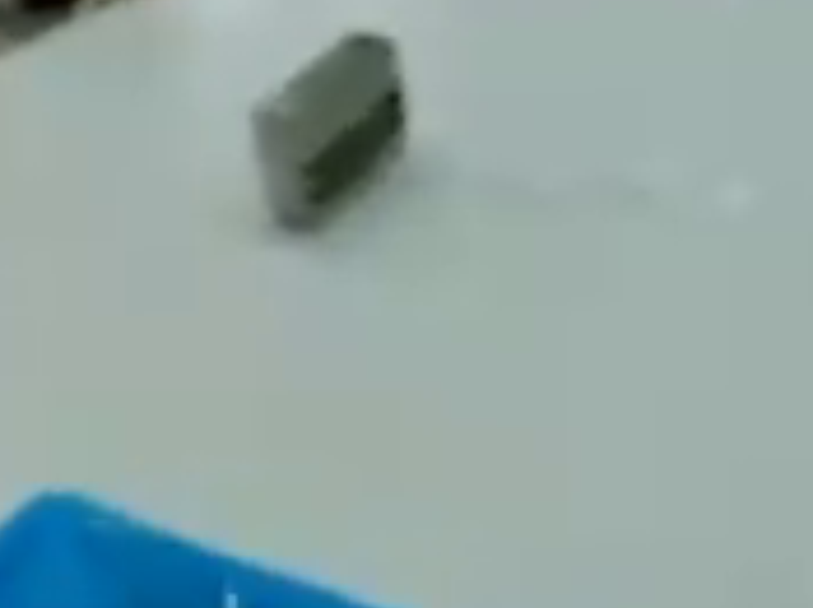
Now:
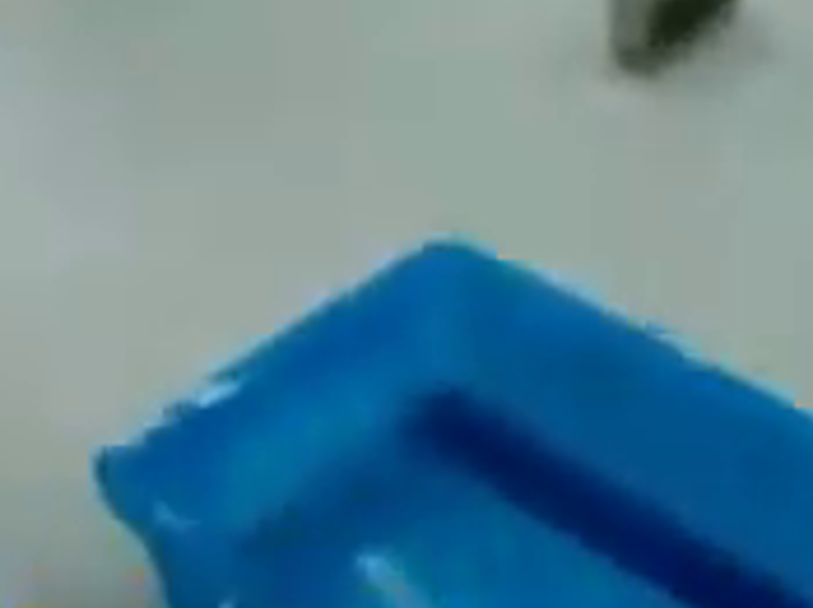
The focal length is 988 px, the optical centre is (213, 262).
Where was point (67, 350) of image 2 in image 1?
out of view
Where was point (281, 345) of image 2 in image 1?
out of view
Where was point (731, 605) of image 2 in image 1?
out of view
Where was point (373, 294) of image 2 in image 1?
out of view
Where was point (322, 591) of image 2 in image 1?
out of view
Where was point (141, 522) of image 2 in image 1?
out of view
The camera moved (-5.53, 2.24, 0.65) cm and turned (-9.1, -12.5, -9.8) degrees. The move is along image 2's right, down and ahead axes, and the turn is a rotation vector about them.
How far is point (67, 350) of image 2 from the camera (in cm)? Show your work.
Match in image 1: out of view, so can't triangulate
Depth ≈ 34.5 cm
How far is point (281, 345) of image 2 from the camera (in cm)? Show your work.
Match in image 1: out of view, so can't triangulate
Depth ≈ 24.7 cm
